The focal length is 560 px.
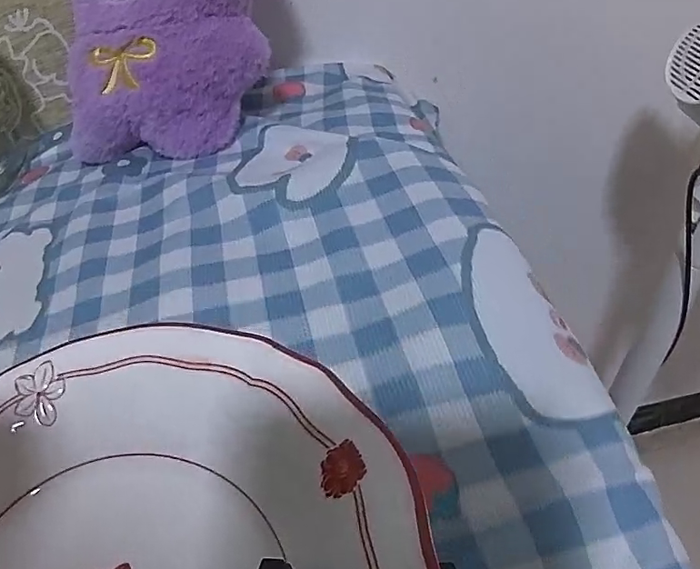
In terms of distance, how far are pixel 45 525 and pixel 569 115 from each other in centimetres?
53.9

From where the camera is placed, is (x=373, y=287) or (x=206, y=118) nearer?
(x=373, y=287)

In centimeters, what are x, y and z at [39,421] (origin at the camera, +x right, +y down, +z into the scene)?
(-9.9, 3.8, 15.5)

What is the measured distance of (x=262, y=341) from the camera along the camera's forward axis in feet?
0.491

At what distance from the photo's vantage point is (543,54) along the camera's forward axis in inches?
18.33

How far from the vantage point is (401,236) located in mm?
236

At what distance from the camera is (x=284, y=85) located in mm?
399

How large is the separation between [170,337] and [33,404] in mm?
52

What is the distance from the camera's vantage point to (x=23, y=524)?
0.449 feet

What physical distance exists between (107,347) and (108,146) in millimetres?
219

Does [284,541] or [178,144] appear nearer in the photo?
[284,541]

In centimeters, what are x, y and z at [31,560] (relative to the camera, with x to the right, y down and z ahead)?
(-9.4, 7.3, 12.8)

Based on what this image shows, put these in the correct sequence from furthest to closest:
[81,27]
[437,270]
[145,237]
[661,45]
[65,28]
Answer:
1. [661,45]
2. [65,28]
3. [81,27]
4. [145,237]
5. [437,270]

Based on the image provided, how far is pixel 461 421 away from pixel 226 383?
0.072 meters

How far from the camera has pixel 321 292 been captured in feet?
0.719

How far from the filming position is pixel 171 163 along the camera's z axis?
1.073 ft

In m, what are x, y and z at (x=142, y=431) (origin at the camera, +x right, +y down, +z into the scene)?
(-0.062, 0.041, 0.154)

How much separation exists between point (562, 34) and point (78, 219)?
0.422 m

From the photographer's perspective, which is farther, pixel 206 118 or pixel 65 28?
pixel 65 28

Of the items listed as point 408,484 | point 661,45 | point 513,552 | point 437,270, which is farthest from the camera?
point 661,45

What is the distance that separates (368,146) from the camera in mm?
286

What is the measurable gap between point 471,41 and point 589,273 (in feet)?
1.111

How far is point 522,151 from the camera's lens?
52.8 cm
